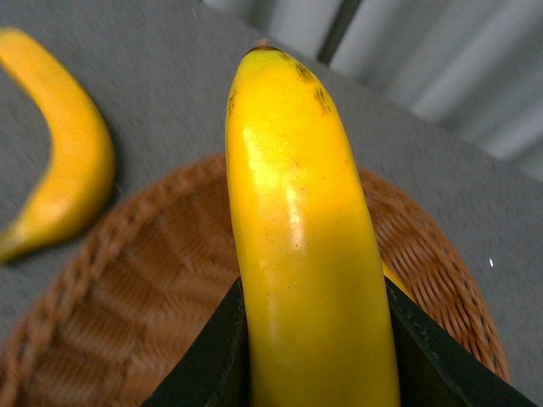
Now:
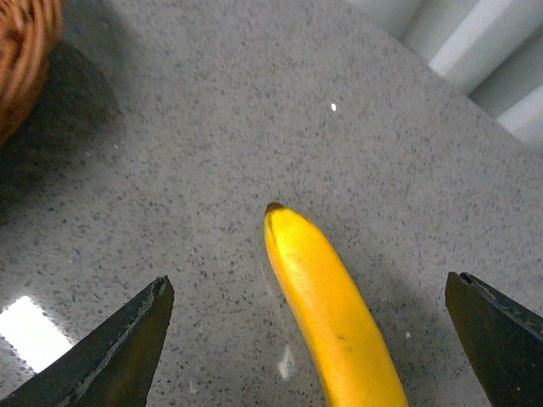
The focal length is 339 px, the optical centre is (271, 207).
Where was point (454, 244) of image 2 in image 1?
[162, 64]
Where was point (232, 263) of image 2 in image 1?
out of view
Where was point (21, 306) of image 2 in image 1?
out of view
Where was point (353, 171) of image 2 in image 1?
[82, 30]
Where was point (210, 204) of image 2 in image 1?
out of view
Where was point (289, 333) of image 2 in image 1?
[35, 113]
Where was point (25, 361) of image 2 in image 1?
out of view
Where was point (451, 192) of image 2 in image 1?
[161, 39]
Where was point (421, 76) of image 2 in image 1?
out of view
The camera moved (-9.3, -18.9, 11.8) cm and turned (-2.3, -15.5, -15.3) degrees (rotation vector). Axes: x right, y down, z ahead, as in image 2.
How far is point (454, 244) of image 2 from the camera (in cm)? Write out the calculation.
Match in image 1: (162, 64)
Lens distortion: small
With the camera's turn undone = (162, 64) rotated by (2.3, 15.5, 15.3) degrees = (297, 41)
Shift in y = 41 - 244 = -203 px
Pixels from centre = 41 - 207 = -166 px
Depth = (focal length * move down - pixels from centre * move ahead) / shift = (339 * (-18.9) - (-166) * 11.8) / (-203) = (-6407.1 - (-1958.8)) / (-203) = -4448.3 / (-203) = 21.9 cm
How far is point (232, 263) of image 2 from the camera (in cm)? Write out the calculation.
Match in image 1: out of view, so can't triangulate
Depth by eye ~ 18.9 cm
